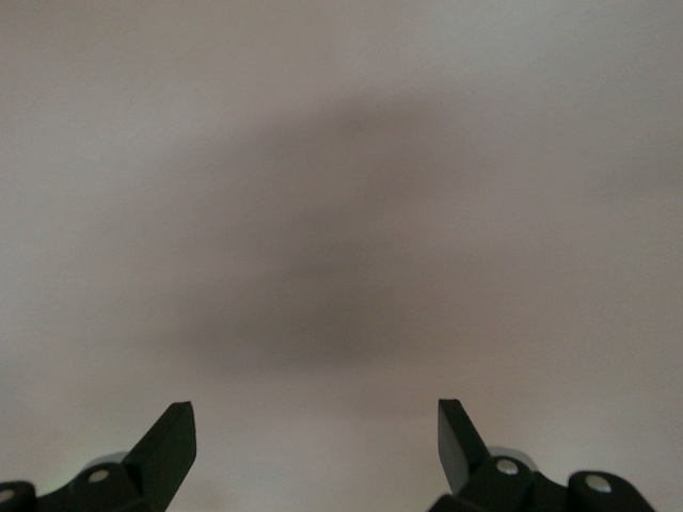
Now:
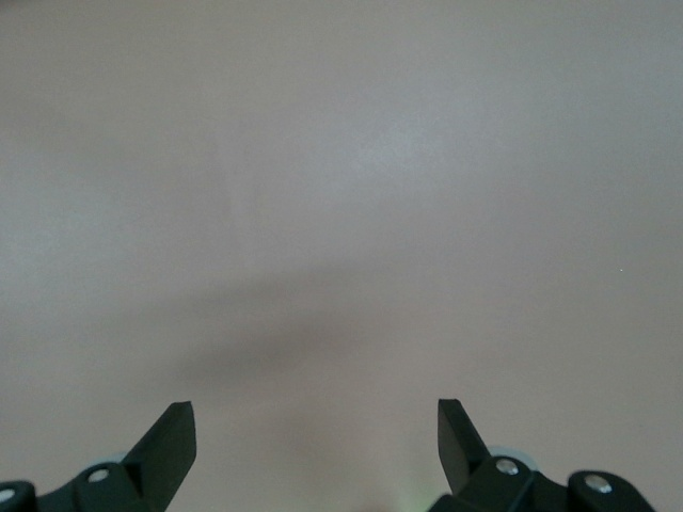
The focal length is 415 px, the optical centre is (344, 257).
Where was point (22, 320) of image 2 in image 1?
[88, 302]
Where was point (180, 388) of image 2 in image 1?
[287, 398]
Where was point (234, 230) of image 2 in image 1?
[363, 195]
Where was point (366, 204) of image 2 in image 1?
[612, 153]
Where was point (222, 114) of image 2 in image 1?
out of view
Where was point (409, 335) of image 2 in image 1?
[641, 369]
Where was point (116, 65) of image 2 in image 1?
out of view
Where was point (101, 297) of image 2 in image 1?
[176, 281]
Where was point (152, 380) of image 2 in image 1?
[250, 385]
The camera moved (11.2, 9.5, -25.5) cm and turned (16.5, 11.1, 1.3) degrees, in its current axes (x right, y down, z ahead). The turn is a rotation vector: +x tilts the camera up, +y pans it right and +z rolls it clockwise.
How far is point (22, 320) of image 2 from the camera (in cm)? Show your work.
Same point in image 1: (88, 302)
Lens distortion: small
Corrected for the turn = (88, 302) rotated by (-16.5, -11.1, -1.3) degrees = (-69, 459)
Parallax in y = 459 - 320 = 139 px
Pixels from centre = 459 - 257 = 202 px
Depth = (focal length · move down - pixels from centre · move ahead) / parallax = (415 · 9.5 - 202 · (-25.5)) / 139 = (3942.5 - (-5151)) / 139 = 9093.5 / 139 = 65.4 cm
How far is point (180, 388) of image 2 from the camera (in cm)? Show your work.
Same point in image 1: (287, 398)
Lens distortion: small
Corrected for the turn = (287, 398) rotated by (-16.5, -11.1, -1.3) degrees = (190, 566)
Parallax in y = 566 - 388 = 178 px
Pixels from centre = 566 - 257 = 309 px
Depth = (focal length · move down - pixels from centre · move ahead) / parallax = (415 · 9.5 - 309 · (-25.5)) / 178 = (3942.5 - (-7879.5)) / 178 = 11822 / 178 = 66.4 cm
